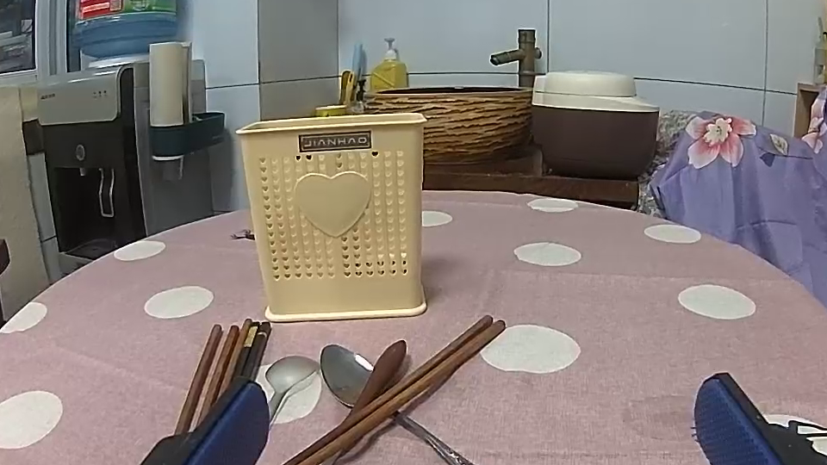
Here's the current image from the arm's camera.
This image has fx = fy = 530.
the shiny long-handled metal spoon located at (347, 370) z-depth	31.9 cm.
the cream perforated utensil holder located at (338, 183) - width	13.1 cm.
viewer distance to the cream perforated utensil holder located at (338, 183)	37.8 cm.
